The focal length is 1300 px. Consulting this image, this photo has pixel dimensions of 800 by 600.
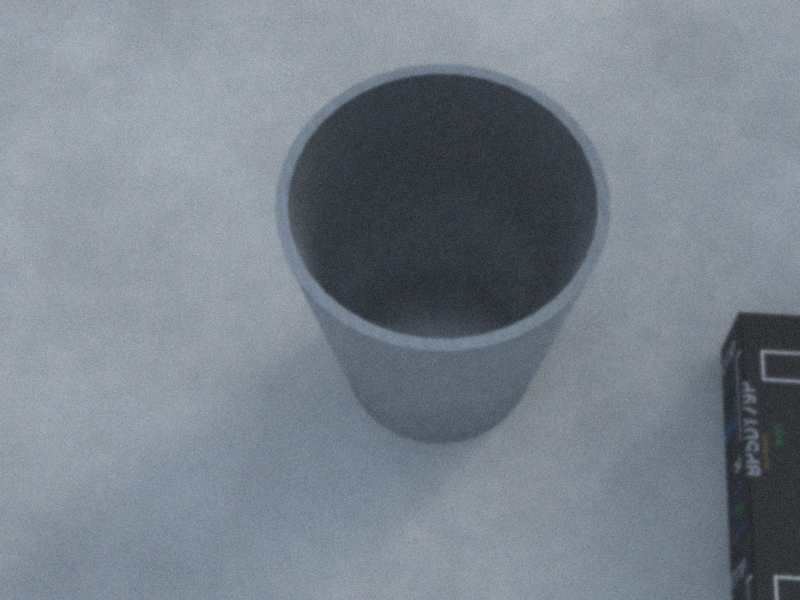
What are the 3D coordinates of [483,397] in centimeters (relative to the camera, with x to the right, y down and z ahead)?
(2.2, 2.5, 33.6)

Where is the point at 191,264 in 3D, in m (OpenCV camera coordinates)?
(-0.065, -0.011, 0.405)

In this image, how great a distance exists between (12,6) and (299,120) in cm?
11.3

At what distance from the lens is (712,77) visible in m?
0.43

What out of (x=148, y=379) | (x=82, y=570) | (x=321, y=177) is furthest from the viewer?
(x=148, y=379)

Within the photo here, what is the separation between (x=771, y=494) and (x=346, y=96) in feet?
0.49

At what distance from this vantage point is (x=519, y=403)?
1.254 feet

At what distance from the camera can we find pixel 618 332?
0.39m

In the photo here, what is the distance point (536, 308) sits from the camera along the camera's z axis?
0.37 metres

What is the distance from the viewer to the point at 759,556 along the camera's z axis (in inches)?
13.11

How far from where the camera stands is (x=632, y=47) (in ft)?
1.45

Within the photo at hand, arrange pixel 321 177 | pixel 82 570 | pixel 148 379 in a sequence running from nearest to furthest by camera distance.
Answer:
pixel 321 177
pixel 82 570
pixel 148 379

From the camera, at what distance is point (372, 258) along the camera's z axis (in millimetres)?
377

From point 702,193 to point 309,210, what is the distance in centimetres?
14.6

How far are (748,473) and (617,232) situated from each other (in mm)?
96

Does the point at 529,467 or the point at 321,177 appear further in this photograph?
the point at 529,467

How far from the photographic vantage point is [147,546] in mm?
364

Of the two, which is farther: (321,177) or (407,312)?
(407,312)

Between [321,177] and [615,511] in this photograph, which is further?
[615,511]

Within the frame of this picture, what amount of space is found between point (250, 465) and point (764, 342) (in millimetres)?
149

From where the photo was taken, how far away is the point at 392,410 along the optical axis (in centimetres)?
35.2

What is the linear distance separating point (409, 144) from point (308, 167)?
0.04 meters

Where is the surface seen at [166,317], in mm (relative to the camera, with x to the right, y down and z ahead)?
(-71, 5, 397)
